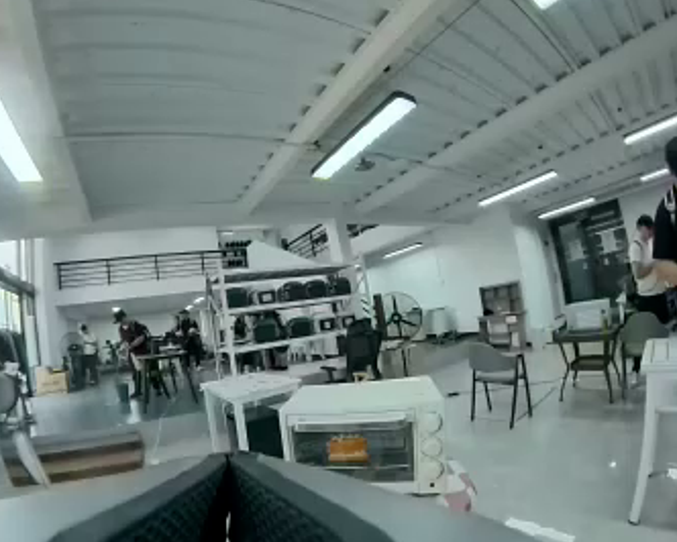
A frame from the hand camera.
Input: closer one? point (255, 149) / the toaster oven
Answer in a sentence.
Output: That's the toaster oven.
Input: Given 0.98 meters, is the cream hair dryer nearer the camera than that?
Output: There isn't a cream hair dryer in this view.
